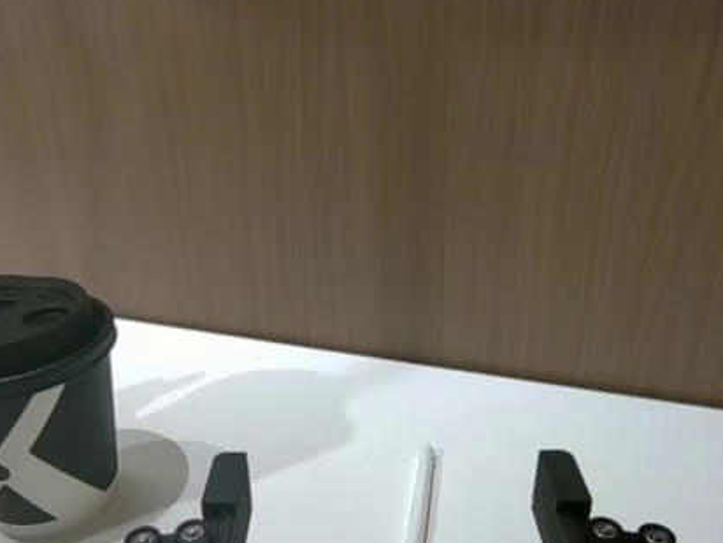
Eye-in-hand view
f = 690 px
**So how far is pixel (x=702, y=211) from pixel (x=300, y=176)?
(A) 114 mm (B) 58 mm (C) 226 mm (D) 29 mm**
(C)

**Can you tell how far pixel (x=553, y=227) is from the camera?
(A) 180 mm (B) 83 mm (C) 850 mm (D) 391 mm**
(D)

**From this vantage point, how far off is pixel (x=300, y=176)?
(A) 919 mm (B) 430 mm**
(B)

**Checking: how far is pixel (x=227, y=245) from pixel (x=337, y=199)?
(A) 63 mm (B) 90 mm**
(B)

